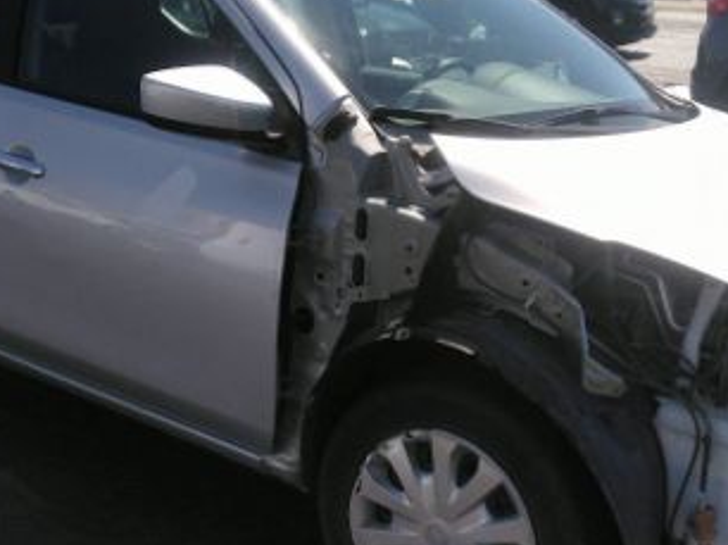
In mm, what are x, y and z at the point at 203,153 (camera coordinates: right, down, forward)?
(-412, -305, 3123)

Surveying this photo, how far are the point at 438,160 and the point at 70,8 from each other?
1369mm

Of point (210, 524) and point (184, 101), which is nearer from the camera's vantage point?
point (184, 101)

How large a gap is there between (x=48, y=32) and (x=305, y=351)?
1340 millimetres

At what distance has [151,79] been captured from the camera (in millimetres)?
2930

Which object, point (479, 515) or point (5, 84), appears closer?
point (479, 515)

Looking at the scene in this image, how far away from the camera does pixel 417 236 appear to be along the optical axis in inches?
109

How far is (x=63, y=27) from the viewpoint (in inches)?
141

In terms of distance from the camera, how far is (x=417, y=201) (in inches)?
110

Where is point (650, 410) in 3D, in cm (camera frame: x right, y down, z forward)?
(61, 30, 261)

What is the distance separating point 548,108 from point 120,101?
1.20 m

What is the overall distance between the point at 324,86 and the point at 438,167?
14.1 inches

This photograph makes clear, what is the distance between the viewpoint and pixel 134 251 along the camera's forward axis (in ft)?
10.6

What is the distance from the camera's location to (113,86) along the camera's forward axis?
3419 millimetres

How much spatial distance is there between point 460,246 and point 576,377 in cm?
44

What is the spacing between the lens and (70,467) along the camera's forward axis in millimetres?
3918

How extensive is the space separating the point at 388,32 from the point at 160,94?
2.84 ft

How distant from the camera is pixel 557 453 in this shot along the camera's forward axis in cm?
259

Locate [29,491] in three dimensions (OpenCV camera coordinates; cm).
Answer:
(-104, 68, 375)

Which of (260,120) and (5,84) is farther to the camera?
(5,84)

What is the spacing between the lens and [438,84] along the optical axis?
3395 millimetres
